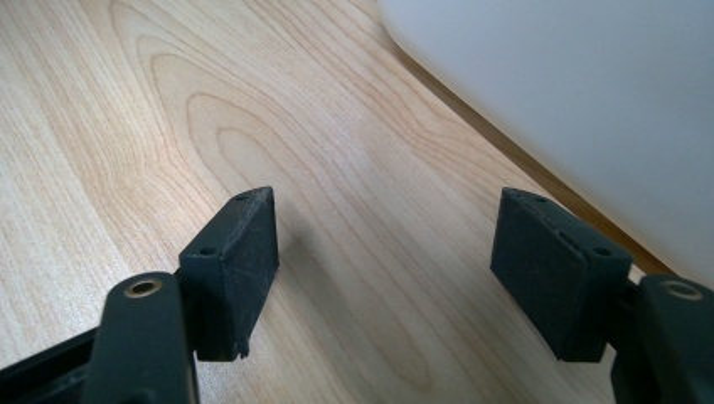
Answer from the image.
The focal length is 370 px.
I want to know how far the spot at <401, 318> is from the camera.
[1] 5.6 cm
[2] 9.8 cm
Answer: 2
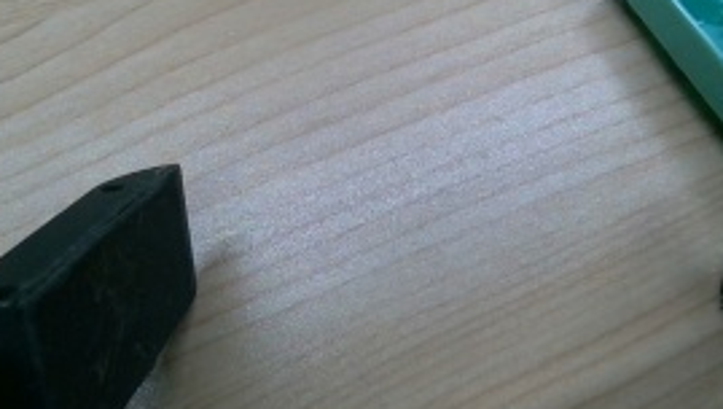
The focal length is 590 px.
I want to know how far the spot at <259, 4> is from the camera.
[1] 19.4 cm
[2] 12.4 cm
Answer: 2
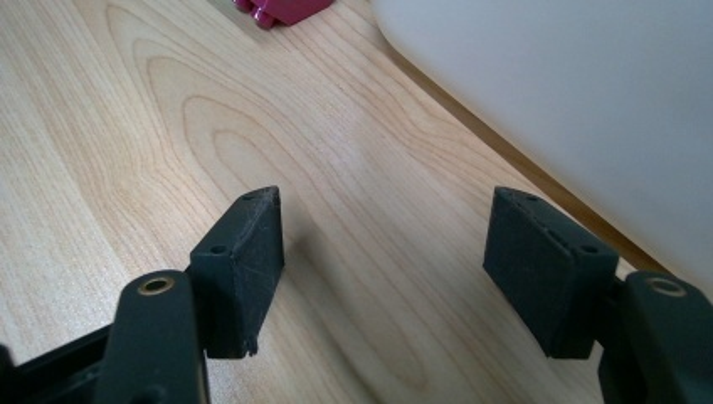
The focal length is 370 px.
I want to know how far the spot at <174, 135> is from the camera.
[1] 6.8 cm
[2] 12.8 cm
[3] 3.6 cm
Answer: 2
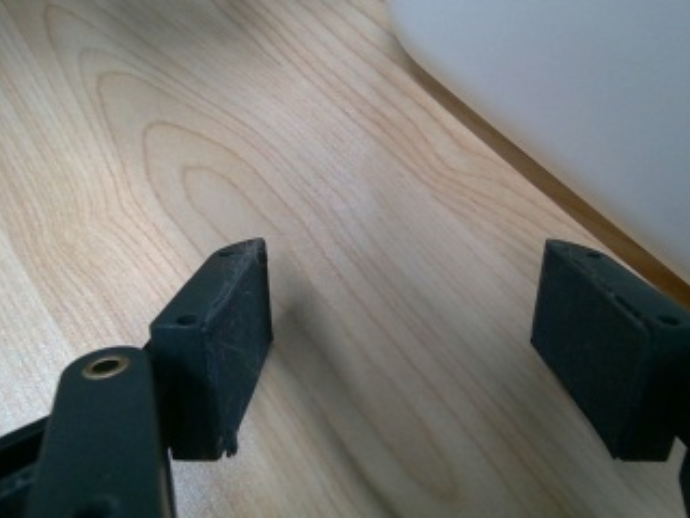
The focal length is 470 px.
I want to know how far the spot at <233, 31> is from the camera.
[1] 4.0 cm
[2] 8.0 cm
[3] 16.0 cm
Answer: 3
